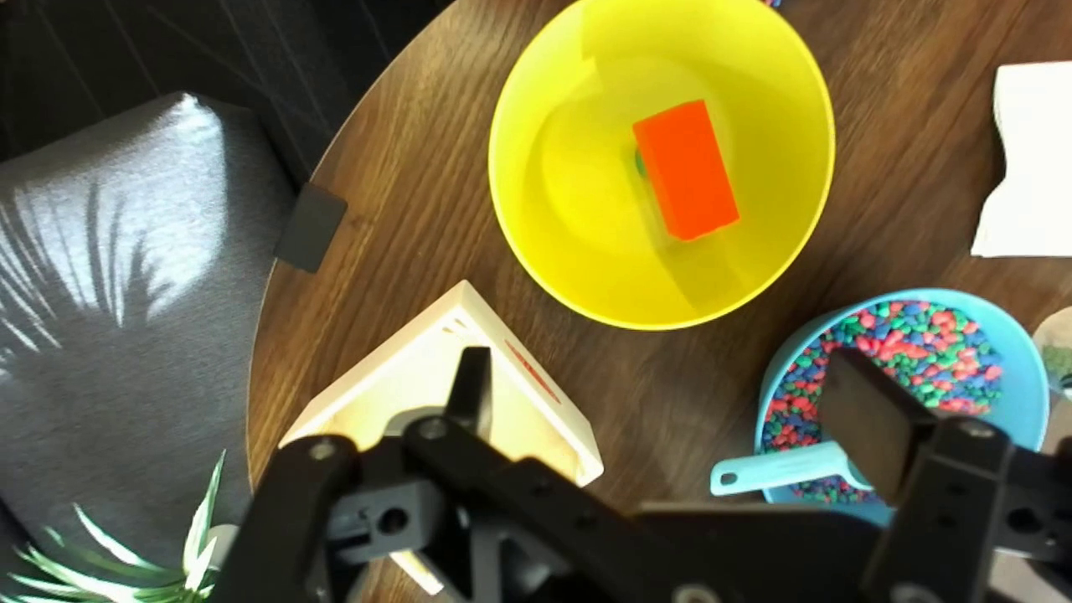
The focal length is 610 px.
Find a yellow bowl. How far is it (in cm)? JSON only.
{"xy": [578, 277], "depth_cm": 34.5}
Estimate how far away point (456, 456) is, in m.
0.107
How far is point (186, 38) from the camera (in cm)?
125.7
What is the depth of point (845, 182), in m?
0.385
